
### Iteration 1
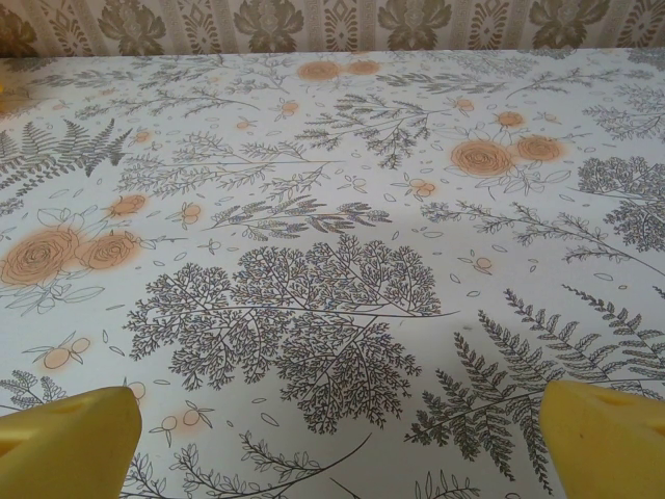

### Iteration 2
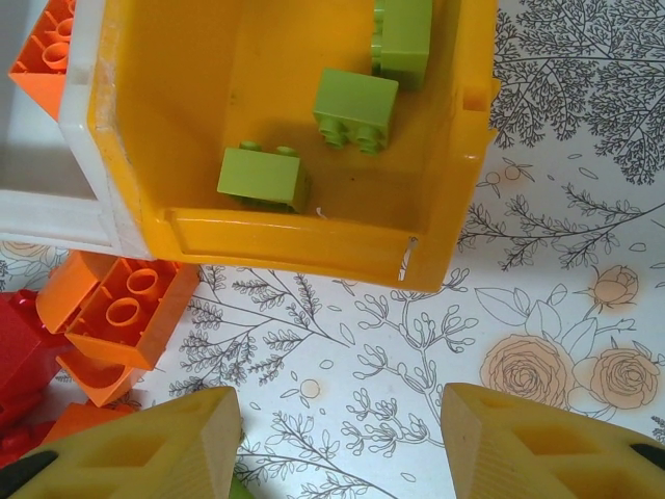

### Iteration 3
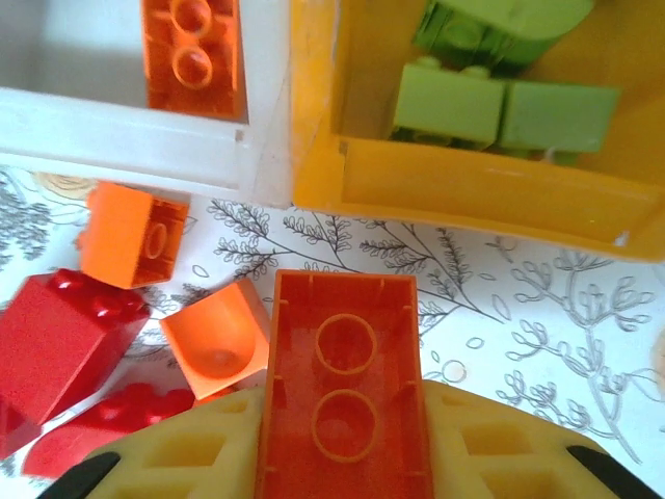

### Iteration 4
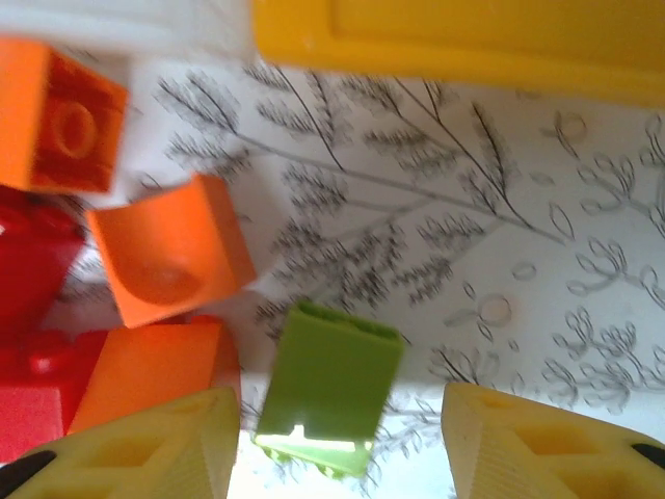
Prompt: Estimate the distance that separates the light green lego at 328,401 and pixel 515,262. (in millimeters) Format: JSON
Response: {"value_mm": 64}

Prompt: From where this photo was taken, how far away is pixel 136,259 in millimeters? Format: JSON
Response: {"value_mm": 105}

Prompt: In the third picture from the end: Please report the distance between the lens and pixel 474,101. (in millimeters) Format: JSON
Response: {"value_mm": 114}

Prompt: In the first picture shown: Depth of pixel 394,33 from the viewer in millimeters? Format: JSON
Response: {"value_mm": 394}

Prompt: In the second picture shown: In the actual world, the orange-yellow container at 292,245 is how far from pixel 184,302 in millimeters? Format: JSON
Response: {"value_mm": 66}

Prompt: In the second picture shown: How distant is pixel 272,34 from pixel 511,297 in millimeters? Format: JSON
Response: {"value_mm": 171}

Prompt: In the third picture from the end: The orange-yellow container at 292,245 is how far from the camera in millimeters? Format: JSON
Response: {"value_mm": 155}

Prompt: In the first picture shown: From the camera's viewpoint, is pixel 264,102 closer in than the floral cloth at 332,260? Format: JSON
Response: {"value": false}

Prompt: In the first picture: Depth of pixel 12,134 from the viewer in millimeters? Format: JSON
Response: {"value_mm": 327}

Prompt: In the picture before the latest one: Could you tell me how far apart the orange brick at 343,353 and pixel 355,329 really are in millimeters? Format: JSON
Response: {"value_mm": 7}

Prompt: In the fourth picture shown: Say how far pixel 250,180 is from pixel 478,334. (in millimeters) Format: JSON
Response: {"value_mm": 79}

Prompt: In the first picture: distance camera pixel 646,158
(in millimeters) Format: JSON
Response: {"value_mm": 263}

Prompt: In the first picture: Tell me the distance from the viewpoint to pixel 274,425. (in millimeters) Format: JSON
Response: {"value_mm": 165}

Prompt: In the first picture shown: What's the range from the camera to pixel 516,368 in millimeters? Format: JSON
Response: {"value_mm": 175}

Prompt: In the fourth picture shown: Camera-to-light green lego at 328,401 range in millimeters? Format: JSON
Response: {"value_mm": 105}

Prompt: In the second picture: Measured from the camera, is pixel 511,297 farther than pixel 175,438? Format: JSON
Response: {"value": true}

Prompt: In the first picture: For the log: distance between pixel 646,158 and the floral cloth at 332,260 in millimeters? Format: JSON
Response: {"value_mm": 220}

